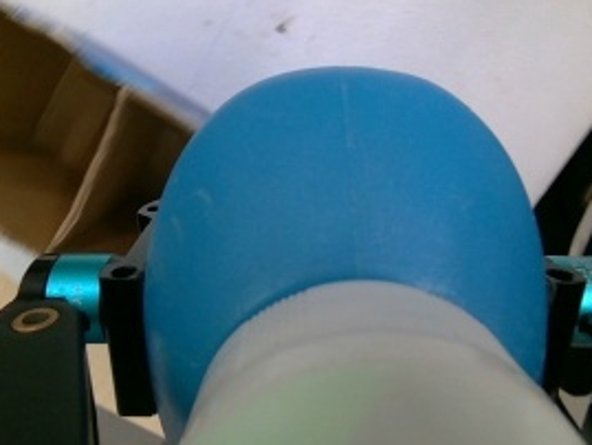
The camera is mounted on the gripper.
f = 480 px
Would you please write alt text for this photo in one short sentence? A blue bottle with a whitish cap is seen up close between the black jaws of a gripper.
Tell me the distance between the point at [93, 23] and the blue bottle at [337, 210]. Measure in centimetres. Format: JSON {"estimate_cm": 36}
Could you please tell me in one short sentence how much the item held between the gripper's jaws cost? I'm sorry, but its price can't be told from the photo.
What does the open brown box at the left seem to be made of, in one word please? Cardboard
